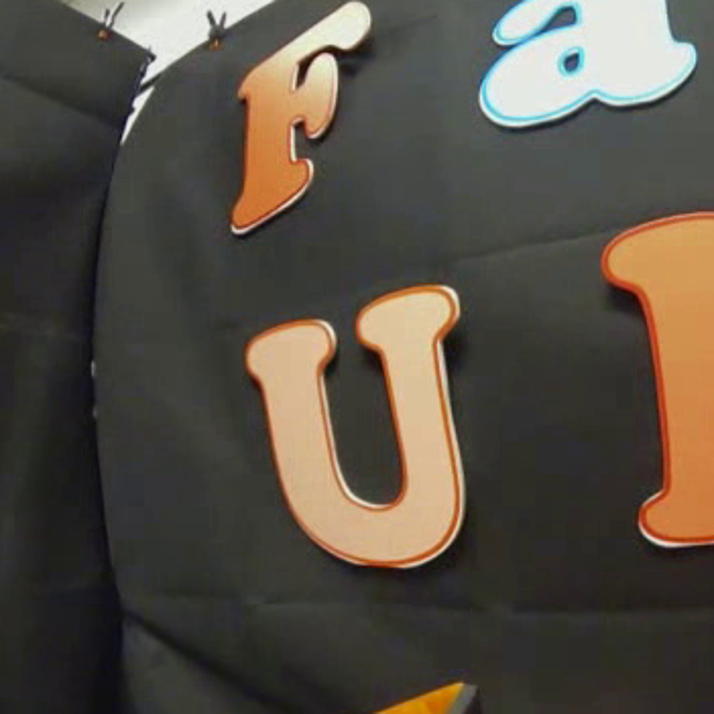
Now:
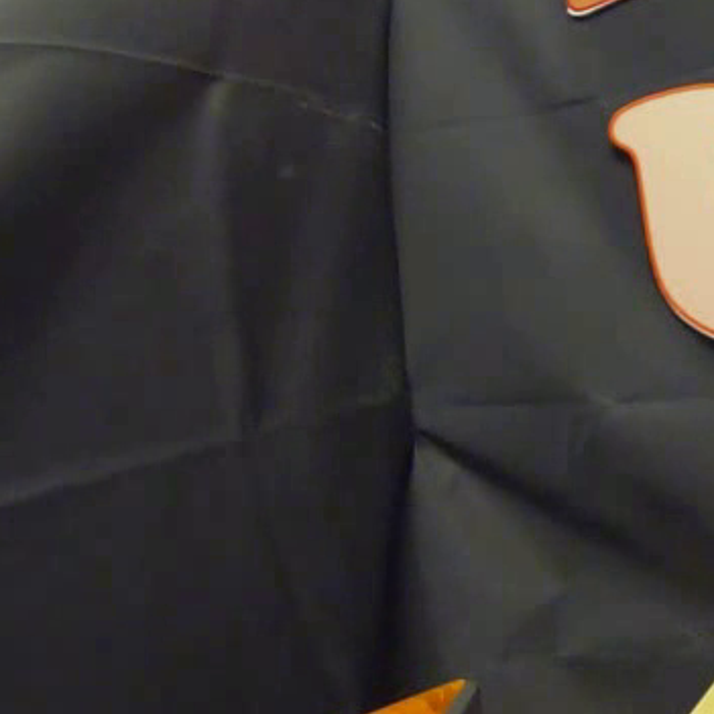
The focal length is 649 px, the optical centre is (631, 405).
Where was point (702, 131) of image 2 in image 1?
[305, 366]
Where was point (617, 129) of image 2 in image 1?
[249, 358]
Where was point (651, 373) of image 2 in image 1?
[290, 577]
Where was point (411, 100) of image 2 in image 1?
[114, 311]
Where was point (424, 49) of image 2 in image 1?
[126, 259]
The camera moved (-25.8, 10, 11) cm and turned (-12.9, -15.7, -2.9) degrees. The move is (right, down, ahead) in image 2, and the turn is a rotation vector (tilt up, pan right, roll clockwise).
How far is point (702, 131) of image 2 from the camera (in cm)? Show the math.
Match in image 1: (305, 366)
Lens distortion: too large to triangulate
Depth ≈ 65.2 cm
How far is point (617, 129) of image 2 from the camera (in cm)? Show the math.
Match in image 1: (249, 358)
Lens distortion: too large to triangulate
Depth ≈ 70.3 cm
